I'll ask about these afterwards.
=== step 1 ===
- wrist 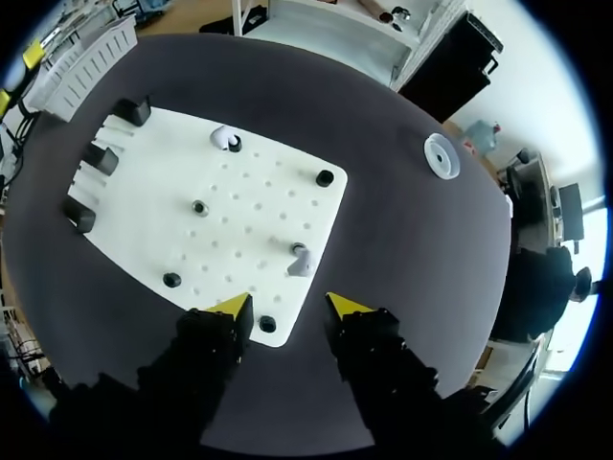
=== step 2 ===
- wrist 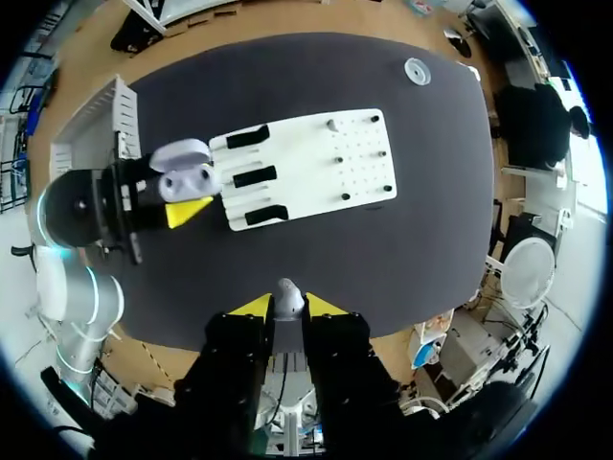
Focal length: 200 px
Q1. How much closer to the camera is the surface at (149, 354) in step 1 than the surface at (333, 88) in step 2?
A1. 159 mm

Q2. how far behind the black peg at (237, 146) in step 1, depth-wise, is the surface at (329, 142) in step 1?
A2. 28 mm

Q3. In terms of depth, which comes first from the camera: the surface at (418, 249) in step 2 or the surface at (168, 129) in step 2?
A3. the surface at (168, 129) in step 2

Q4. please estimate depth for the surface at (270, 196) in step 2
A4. 321 mm

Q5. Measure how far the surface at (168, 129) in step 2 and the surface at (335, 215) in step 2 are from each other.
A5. 341 mm

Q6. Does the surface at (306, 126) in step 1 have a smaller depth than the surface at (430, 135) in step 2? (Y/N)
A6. Y

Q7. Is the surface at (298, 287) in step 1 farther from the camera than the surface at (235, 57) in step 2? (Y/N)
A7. N

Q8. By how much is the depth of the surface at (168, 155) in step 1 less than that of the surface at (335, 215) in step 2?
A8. 188 mm

